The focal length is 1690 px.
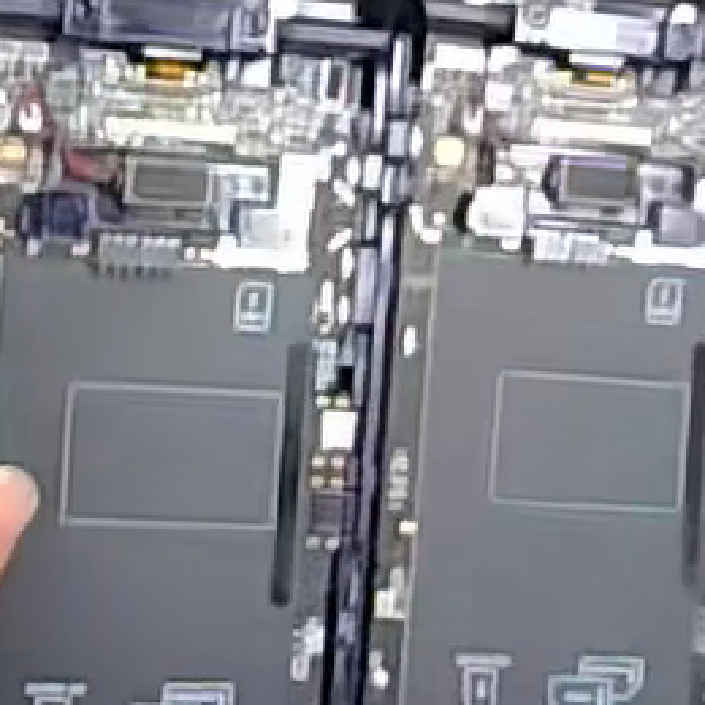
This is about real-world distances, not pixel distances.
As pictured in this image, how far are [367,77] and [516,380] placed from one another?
2.57 inches

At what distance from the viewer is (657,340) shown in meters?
0.333

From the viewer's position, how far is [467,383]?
1.070 feet

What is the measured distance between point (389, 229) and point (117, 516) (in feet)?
0.241

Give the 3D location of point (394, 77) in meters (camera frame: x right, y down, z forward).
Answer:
(0.008, -0.052, 0.318)

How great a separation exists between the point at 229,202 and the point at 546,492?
8.3 cm

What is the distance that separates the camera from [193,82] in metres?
0.312

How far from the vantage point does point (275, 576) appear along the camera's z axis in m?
0.322

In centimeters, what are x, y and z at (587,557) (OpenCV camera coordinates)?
(4.6, 4.0, 33.3)

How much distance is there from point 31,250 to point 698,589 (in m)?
0.146

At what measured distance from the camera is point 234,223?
314 mm

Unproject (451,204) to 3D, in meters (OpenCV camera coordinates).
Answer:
(0.019, -0.028, 0.322)

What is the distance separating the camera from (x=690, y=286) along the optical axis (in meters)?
0.333

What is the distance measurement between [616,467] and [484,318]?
4.0 centimetres

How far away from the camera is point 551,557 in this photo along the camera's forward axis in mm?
332

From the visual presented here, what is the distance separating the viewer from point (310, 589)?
0.324 m

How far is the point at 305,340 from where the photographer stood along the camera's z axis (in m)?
0.320

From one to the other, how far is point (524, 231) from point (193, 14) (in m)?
0.075
